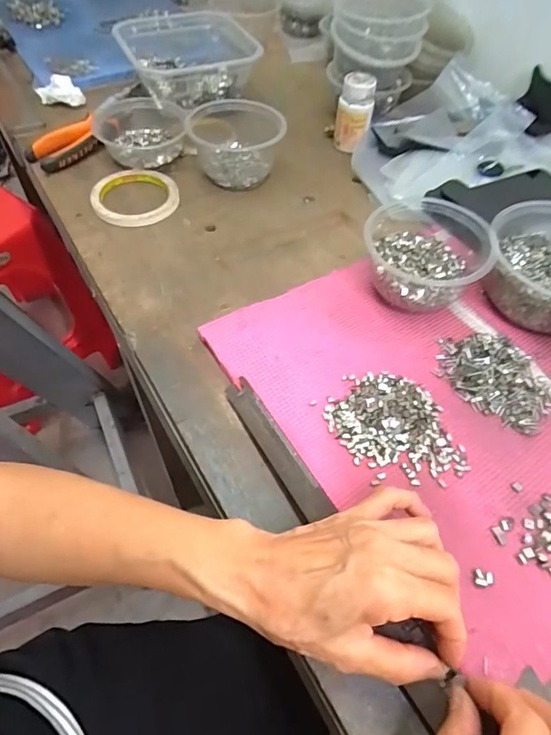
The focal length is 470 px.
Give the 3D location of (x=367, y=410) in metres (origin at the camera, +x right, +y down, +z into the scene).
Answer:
(0.074, 0.034, 0.371)

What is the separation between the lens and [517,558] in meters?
0.32

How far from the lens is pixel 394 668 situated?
0.25 meters

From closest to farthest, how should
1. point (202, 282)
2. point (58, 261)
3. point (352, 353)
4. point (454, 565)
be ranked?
point (454, 565), point (352, 353), point (202, 282), point (58, 261)

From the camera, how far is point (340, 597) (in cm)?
23.8

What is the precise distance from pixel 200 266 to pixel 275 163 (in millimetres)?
197

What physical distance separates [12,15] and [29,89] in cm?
27.6

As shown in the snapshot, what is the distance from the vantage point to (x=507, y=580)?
1.014 ft

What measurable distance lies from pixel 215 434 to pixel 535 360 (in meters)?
0.29

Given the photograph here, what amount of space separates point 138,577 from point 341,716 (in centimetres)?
14.7

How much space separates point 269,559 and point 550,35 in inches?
29.81

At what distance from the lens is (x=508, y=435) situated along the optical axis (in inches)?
14.66

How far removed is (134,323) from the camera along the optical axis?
43.6cm

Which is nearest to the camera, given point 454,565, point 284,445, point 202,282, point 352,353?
point 454,565

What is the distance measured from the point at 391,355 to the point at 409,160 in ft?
1.03

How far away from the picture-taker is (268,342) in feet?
1.37

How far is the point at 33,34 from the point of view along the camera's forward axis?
29.47 inches

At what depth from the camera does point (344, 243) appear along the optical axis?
516 mm

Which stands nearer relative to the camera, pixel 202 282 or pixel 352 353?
pixel 352 353

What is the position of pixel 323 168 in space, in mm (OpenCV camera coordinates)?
(62, -258, 604)

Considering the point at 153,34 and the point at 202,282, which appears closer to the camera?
the point at 202,282

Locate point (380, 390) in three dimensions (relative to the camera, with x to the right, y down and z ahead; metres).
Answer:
(0.086, 0.019, 0.382)

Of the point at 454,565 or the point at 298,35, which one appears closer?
the point at 454,565
